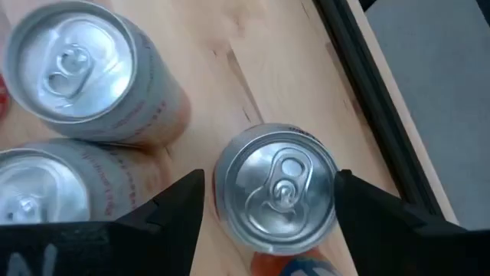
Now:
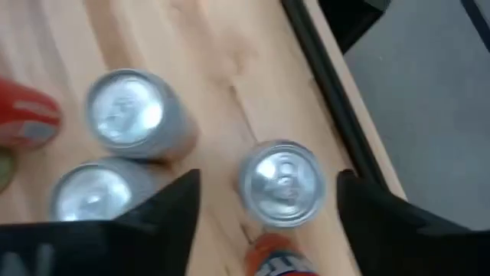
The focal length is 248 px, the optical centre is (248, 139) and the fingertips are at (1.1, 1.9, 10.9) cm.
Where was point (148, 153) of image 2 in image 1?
[115, 134]
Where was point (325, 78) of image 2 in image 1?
[348, 41]
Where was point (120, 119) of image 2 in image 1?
[66, 79]
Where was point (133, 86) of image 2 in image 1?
[88, 29]
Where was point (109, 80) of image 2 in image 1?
[47, 19]
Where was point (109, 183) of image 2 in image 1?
[54, 179]
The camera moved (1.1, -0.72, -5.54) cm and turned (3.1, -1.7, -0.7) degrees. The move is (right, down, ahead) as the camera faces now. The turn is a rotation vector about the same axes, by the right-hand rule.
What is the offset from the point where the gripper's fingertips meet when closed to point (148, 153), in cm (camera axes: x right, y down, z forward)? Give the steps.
In image 1: (115, 134)
Lens distortion: small
With the camera's turn undone = (115, 134) rotated by (-3.1, 1.7, 0.7) degrees = (124, 146)
Parallax in x = 124 − 148 = -24 px
Pixels from centre = 124 − 248 = -124 px
Depth = (focal length × move right − pixels from centre × move ahead) ÷ parallax = (248 × 1.1 − (-124) × (-5.54)) ÷ (-24) = (272.8 − 686.96) ÷ (-24) = -414.16 ÷ (-24) = 17.3 cm
Right of the camera = (x − centre x) × depth ÷ focal length = (148 − 248) × 17.3 ÷ 248 = -7.0 cm
Down from the camera = (y − centre y) × depth ÷ focal length = (153 − 139) × 17.3 ÷ 248 = 1.0 cm
From the fingertips = (right, down, depth) − fingertips = (-7.0, 1.0, 17.3) − (1.1, 1.9, 10.9) = (-8.1, -0.9, 6.4) cm
Would closing now pinch that exact spot? no
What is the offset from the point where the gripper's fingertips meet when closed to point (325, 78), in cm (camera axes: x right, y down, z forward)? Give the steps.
In image 1: (348, 41)
Lens distortion: small
With the camera's turn undone = (348, 41) rotated by (-3.1, 1.7, 0.7) degrees = (356, 56)
Parallax in x = 356 − 325 = 31 px
Pixels from centre = 356 − 248 = 108 px
Depth = (focal length × move right − pixels from centre × move ahead) ÷ parallax = (248 × 1.1 − 108 × (-5.54)) ÷ 31 = (272.8 − (-598.32)) ÷ 31 = 871.12 ÷ 31 = 28.1 cm
Right of the camera = (x − centre x) × depth ÷ focal length = (325 − 248) × 28.1 ÷ 248 = 8.7 cm
Down from the camera = (y − centre y) × depth ÷ focal length = (78 − 139) × 28.1 ÷ 248 = -6.9 cm
From the fingertips = (right, down, depth) − fingertips = (8.7, -6.9, 28.1) − (1.1, 1.9, 10.9) = (7.6, -8.8, 17.2) cm
Would closing now pinch that exact spot? no
